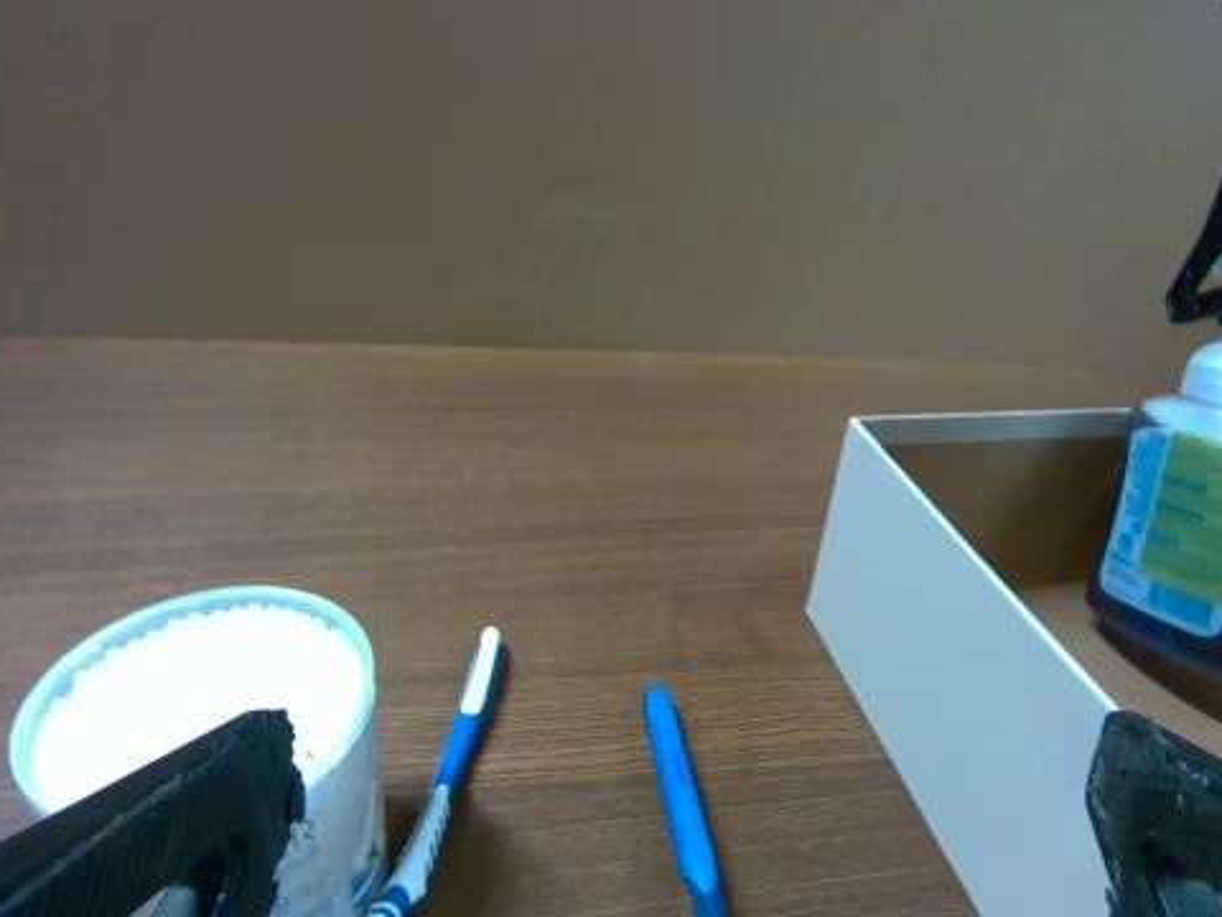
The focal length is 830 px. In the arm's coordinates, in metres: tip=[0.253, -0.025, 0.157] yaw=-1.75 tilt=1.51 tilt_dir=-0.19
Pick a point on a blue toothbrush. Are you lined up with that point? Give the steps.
Blue toothbrush: at (683, 806)
Spot straight below the gripper: below the picture
Error right in the picture: about 0.013 m
Error up in the picture: about 0.113 m
Picture right, in the arm's axes = (cos(yaw), sin(yaw)) = (cos(-1.75), sin(-1.75)) = (-0.178, -0.984)
Picture up, in the arm's axes = (-sin(yaw), cos(yaw)) = (0.984, -0.178)
Move = error right * picture right + error up * picture up = 0.013 * (-0.178, -0.984) + 0.113 * (0.984, -0.178) = (0.109, -0.033) m
New position = tip + move = (0.253, -0.025) + (0.109, -0.033) = (0.362, -0.058) m
Distance to move = sqrt(0.109^2 + (-0.033)^2) = 0.114 m
Lined up (within 0.02 m)? 0.114 >= 0.02, so no
